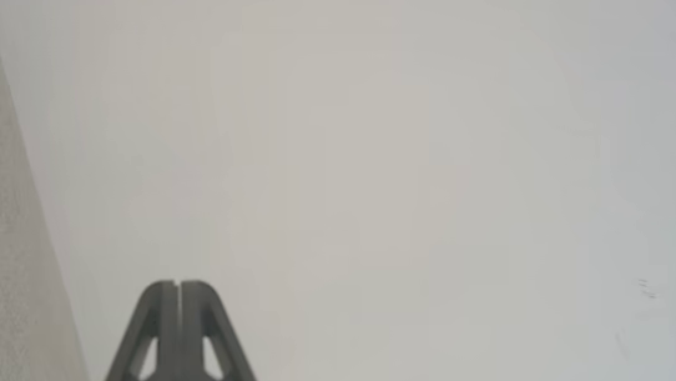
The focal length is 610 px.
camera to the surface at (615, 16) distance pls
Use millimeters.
514
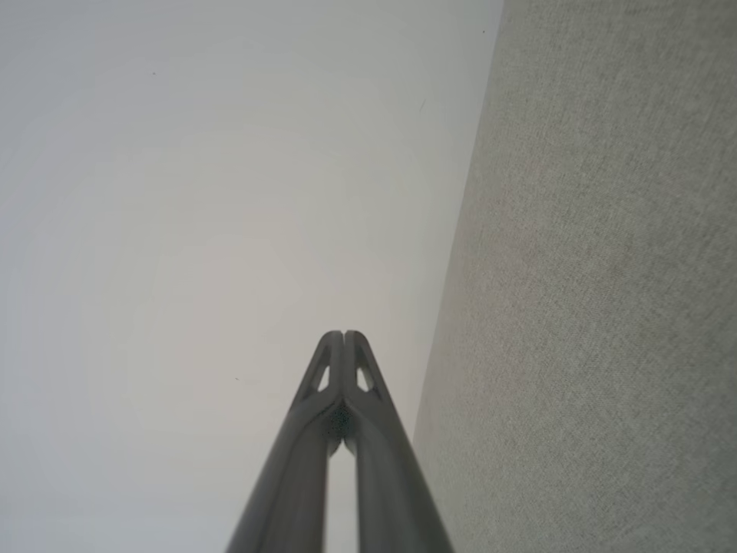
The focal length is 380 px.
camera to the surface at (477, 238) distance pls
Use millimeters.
310
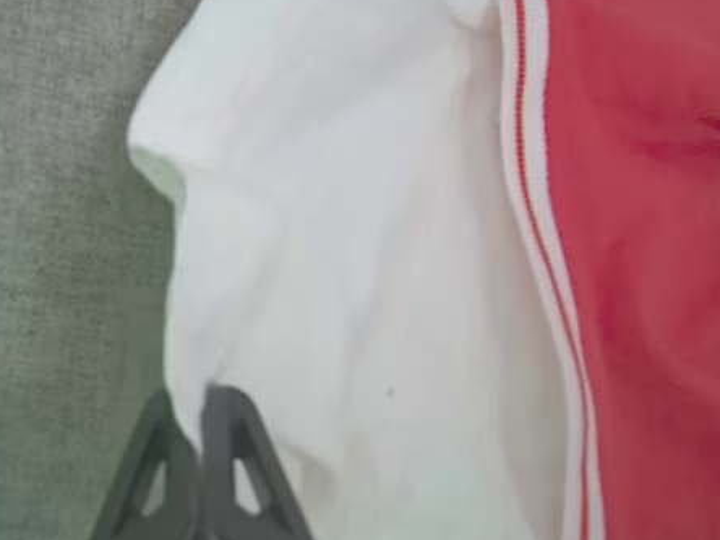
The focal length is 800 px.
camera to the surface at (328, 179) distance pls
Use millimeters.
149
